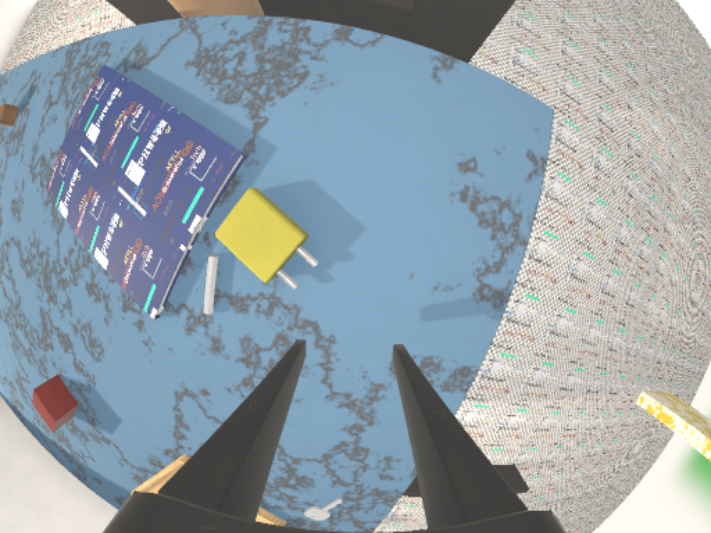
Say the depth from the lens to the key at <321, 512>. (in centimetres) 21.5 cm
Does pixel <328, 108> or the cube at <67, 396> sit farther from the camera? the cube at <67, 396>
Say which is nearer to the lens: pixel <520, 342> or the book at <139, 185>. the book at <139, 185>
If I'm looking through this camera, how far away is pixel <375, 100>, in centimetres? 16.1 cm
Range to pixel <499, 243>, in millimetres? 176 mm
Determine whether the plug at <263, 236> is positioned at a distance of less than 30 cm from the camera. yes
